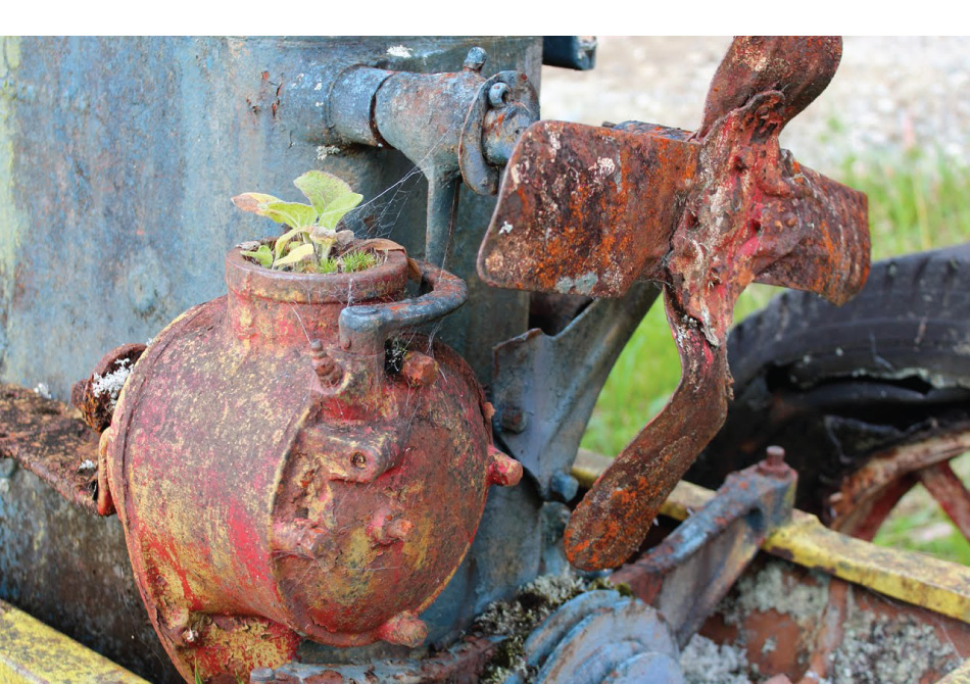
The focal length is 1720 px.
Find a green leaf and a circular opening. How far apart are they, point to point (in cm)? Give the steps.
Green leaf: pixel (322, 188), depth ≈ 116.6 cm
Circular opening: pixel (316, 283), depth ≈ 112.5 cm
Gap across the image ≈ 6.6 cm
Depth gap = 116.6 − 112.5 = 4.1 cm
Total distance = √(gap across the image² + depth gap²) = √(6.6² + 4.1²) = 7.8 cm
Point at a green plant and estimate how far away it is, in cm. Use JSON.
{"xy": [307, 228], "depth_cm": 115.3}
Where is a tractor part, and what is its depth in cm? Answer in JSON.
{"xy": [678, 246], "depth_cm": 119.1}
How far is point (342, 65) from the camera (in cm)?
126.2
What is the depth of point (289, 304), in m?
1.136
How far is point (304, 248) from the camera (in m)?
1.132
